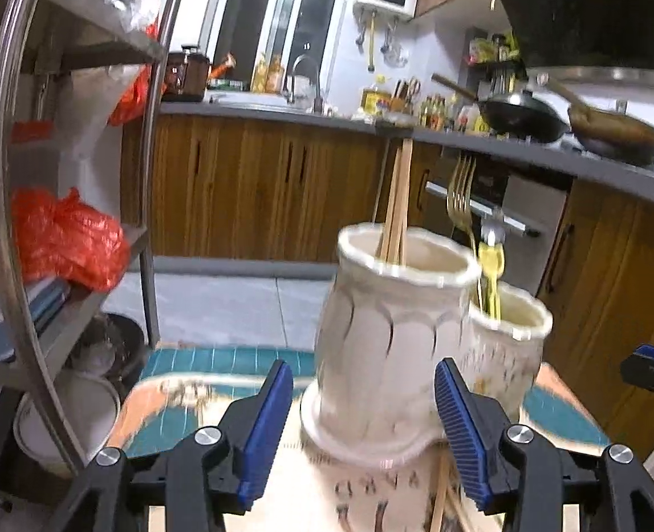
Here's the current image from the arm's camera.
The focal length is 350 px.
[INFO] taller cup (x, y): x=394, y=343
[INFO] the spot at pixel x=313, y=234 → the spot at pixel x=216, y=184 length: 51 cm
